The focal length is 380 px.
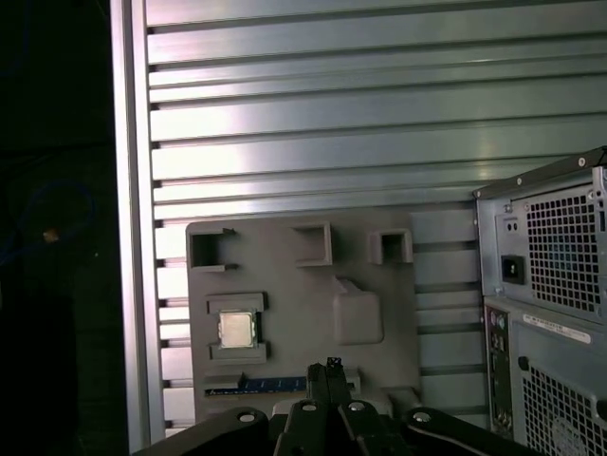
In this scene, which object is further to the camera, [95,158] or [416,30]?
[95,158]

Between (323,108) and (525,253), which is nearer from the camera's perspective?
(525,253)

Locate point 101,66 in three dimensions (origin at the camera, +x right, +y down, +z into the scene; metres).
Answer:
(-0.689, -0.564, 1.266)

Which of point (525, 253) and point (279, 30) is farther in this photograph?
point (279, 30)

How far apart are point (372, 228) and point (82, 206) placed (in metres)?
1.20

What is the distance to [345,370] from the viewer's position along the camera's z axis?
353 millimetres

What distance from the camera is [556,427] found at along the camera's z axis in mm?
253

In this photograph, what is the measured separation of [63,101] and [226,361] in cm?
131.5

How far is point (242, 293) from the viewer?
1.188ft

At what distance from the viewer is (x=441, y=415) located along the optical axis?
0.10 metres

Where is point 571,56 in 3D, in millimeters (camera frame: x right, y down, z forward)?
(266, -174, 368)

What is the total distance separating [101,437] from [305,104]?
1.33 metres

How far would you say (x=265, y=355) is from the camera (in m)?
0.35

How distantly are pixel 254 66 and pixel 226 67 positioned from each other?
0.03 meters

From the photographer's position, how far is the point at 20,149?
1.25 meters

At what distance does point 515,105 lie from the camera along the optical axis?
36.8cm

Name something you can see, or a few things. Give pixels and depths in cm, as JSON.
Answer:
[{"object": "raised rounded block", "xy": [358, 313], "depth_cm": 22.1}, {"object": "fixture", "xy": [304, 313], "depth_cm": 36.1}, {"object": "cpu", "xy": [237, 329], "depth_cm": 34.9}]

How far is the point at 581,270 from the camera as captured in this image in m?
0.24
